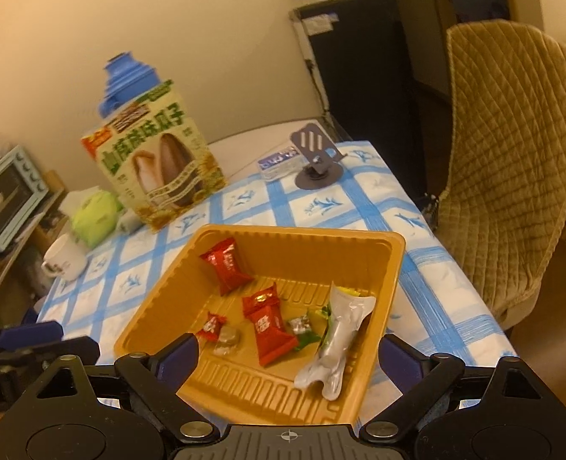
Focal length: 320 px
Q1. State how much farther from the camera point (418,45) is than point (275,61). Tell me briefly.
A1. Estimated 125.6 cm.

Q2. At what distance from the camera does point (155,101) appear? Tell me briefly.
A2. Somewhere near 50.4 cm.

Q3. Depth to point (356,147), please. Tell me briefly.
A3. The depth is 60.0 cm.

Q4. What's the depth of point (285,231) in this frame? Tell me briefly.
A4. I'd say 36.4 cm.

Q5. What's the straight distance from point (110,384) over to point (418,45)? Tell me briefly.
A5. It comes to 314.8 cm.

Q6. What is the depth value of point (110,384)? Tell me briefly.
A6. About 7.4 cm.

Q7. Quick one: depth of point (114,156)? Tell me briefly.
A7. I'd estimate 50.4 cm.

